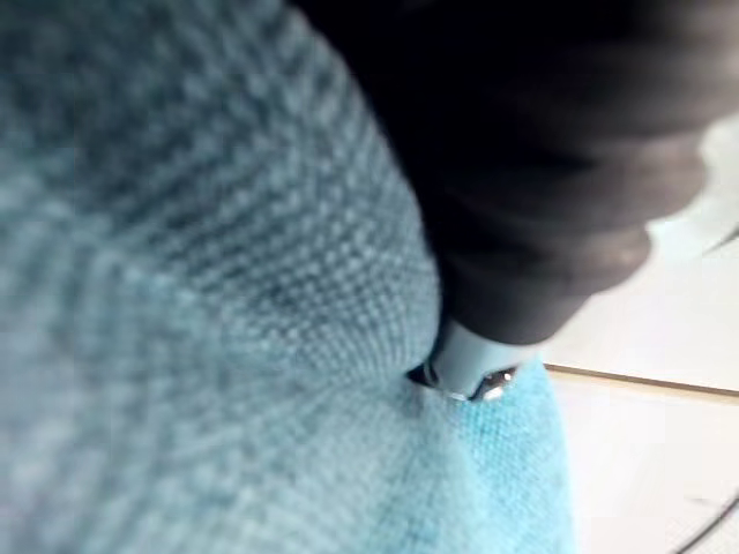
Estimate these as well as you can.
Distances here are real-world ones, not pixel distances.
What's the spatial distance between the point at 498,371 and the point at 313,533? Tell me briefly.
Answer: Just about 5.7 cm.
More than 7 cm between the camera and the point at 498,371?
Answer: Yes.
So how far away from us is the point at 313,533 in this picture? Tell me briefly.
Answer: Close to 6.8 cm.
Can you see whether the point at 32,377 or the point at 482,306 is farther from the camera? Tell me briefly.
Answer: That would be the point at 482,306.
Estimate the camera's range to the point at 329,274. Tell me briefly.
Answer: It's roughly 7.2 cm from the lens.
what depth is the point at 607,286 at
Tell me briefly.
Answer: About 8.5 cm from the camera.
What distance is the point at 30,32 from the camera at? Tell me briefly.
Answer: It's 4.4 cm away.
